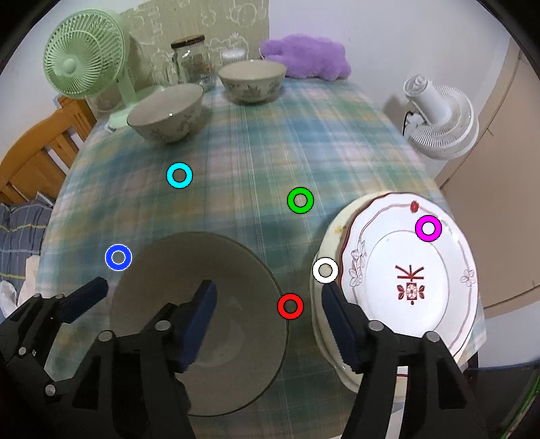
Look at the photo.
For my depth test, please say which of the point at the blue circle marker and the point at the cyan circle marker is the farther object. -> point at the cyan circle marker
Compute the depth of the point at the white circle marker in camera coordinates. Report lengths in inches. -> 6.2
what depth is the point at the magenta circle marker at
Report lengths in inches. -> 6.9
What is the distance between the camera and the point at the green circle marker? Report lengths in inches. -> 9.3
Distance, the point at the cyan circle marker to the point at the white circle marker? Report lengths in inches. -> 8.7
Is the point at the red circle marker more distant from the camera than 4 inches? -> yes
